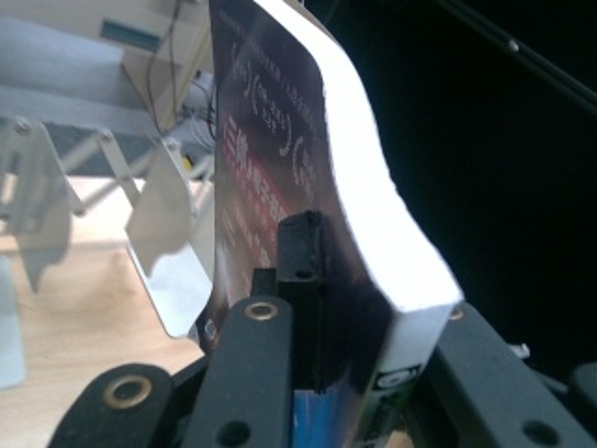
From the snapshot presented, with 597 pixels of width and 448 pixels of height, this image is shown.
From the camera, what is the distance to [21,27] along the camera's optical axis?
1783 mm

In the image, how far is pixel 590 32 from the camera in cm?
100.2

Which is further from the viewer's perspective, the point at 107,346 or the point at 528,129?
the point at 528,129

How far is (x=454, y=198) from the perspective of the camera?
50.54 inches

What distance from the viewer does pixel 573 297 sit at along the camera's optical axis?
110.8cm

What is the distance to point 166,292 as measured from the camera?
465 millimetres

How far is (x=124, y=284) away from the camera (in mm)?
442

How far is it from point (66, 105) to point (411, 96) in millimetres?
1317

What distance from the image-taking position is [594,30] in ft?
3.274

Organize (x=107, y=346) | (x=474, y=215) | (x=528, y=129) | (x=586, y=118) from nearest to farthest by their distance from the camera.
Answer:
(x=107, y=346)
(x=586, y=118)
(x=528, y=129)
(x=474, y=215)

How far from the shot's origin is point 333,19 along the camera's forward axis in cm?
142.2

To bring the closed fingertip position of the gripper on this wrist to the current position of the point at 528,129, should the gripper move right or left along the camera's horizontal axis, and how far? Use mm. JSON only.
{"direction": "right", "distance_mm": 626}

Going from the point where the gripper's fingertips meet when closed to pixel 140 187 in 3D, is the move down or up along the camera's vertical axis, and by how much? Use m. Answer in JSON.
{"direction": "up", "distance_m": 0.048}

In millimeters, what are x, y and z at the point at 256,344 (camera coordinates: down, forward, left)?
(19, 64, 7)

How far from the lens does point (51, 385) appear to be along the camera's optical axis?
333 millimetres

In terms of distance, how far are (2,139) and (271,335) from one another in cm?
34.9

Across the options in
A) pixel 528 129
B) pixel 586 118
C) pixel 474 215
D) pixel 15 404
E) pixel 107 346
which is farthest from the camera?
pixel 474 215

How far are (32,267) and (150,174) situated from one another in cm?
14.2

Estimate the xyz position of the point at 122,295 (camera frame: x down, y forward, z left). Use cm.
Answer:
(7.8, 43.0, 19.0)

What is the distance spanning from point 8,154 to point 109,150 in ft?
0.267

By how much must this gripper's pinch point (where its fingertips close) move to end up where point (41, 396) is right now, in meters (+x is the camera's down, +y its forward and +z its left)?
(0.134, 0.210, 0.217)

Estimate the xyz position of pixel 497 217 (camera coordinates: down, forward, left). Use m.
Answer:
(-0.019, 1.208, -0.585)

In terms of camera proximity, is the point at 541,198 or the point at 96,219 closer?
the point at 96,219

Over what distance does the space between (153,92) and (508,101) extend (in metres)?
1.380

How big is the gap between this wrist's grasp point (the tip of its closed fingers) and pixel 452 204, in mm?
1270

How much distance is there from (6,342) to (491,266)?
1221mm

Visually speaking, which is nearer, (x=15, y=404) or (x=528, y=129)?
(x=15, y=404)
